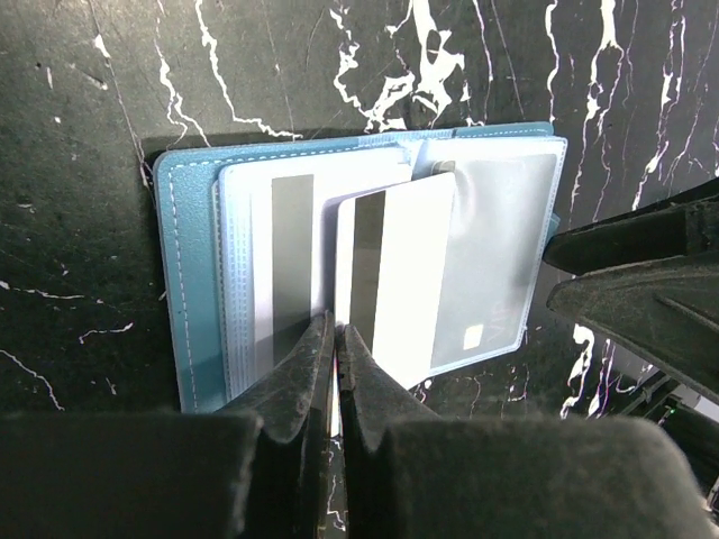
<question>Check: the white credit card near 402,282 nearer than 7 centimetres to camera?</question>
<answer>No.</answer>
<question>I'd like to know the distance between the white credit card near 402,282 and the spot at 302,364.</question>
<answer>6.8 centimetres.</answer>
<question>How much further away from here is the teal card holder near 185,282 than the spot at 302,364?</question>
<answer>2.1 centimetres.</answer>
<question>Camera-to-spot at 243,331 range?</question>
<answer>14.0 centimetres.</answer>
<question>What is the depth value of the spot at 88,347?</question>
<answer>12.2 centimetres.</answer>
